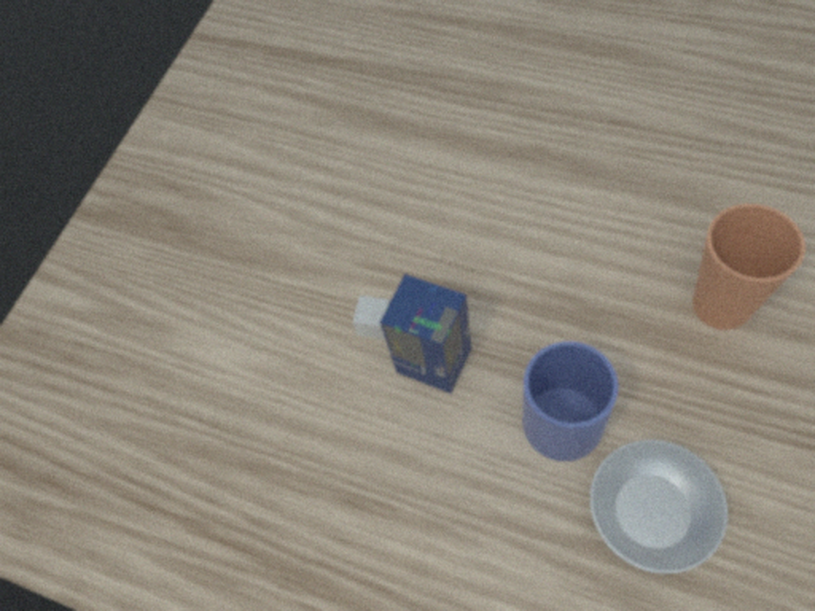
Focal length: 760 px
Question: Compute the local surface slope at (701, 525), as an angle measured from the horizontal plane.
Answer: 35°.

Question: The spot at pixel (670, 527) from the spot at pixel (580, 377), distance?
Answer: 14 centimeters.

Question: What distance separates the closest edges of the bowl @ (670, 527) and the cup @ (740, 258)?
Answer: 12 centimeters.

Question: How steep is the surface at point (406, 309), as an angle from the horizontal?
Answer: 0°.

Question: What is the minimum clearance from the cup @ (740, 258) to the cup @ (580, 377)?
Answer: 12 centimeters.

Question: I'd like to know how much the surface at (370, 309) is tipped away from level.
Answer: 0°.

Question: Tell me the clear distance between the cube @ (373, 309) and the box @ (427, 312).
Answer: 2 centimeters.

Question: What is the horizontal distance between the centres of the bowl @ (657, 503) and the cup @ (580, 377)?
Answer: 10 centimeters.

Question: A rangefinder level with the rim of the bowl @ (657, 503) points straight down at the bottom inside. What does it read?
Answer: 2 centimeters.

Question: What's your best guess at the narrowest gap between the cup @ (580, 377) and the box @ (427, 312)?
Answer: 6 centimeters.

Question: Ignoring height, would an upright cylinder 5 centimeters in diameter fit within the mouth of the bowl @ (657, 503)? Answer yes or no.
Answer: Yes.

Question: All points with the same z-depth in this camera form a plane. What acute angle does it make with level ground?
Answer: 29°.

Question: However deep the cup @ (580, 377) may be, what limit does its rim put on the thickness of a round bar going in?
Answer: 6 centimeters.

